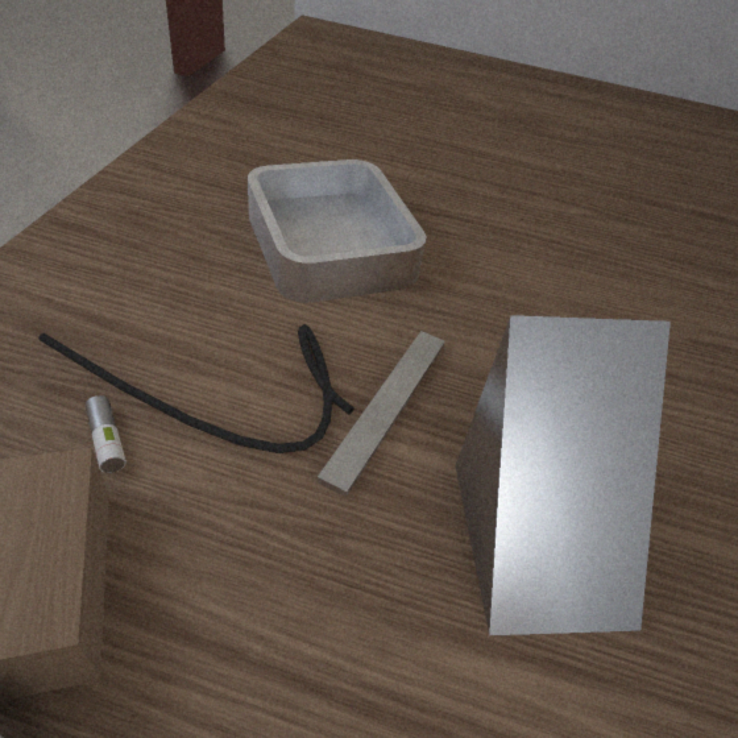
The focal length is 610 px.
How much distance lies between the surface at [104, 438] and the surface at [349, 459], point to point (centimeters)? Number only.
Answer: 14.4
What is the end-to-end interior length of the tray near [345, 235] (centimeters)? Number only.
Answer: 12.9
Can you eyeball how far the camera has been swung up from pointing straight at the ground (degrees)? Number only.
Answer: 44
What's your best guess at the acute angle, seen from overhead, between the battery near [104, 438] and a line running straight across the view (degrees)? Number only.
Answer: 64
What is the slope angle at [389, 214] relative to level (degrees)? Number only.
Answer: 90
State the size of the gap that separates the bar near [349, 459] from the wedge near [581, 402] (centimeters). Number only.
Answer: 4.8
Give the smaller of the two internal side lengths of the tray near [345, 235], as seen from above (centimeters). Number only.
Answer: 10.6
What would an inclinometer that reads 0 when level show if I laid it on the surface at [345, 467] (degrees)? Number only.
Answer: 0
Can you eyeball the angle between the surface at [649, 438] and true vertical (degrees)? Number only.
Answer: 40
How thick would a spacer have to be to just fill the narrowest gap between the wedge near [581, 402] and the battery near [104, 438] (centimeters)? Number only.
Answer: 19.8
